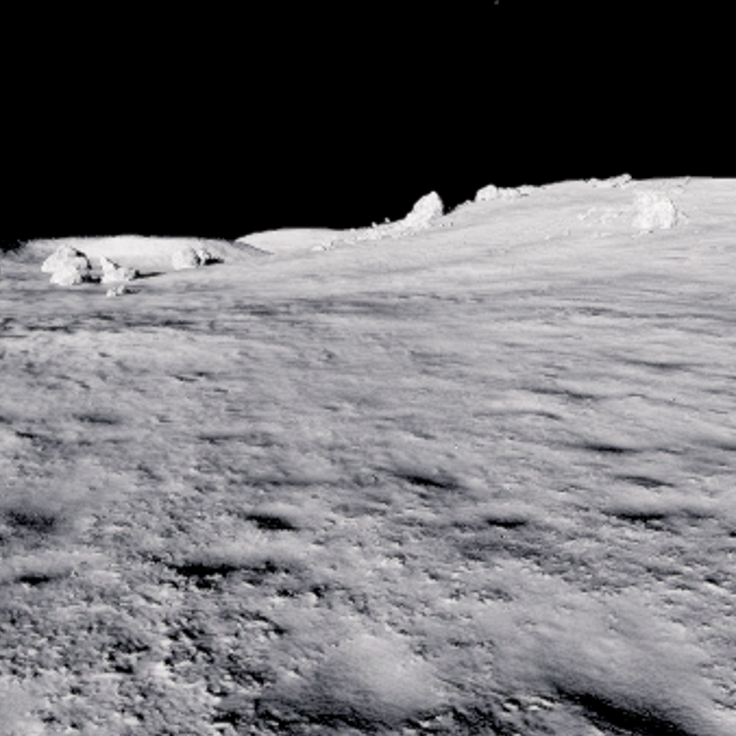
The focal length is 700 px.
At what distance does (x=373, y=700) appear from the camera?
4423mm

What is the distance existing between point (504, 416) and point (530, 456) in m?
1.90

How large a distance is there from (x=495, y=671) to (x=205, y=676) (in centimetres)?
183

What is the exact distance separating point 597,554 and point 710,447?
12.2 feet

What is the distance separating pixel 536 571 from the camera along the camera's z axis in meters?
5.93

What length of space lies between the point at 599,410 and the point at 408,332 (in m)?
9.07

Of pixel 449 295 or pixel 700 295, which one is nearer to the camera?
pixel 700 295

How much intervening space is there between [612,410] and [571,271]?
23.4 meters

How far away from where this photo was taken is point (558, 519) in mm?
6977

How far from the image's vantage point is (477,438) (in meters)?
9.68

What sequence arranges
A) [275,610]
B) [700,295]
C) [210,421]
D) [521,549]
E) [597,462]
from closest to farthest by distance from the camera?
1. [275,610]
2. [521,549]
3. [597,462]
4. [210,421]
5. [700,295]

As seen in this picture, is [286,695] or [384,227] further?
[384,227]

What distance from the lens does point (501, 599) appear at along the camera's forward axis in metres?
5.50

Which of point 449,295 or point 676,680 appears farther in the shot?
point 449,295

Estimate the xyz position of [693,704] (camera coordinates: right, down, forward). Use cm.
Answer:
(192, 194, 425)

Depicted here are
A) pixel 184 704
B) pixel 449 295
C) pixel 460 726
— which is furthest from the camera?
pixel 449 295

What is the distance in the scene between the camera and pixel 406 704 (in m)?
4.37

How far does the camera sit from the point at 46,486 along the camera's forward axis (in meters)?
8.39

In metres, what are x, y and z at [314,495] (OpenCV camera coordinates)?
(-0.55, 1.34, 7.84)

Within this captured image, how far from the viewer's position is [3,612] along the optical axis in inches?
221

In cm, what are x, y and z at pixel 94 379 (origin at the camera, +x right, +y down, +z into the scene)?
(-548, 16, 1453)

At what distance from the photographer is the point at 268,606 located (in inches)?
219

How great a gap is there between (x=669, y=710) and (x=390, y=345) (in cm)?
1345
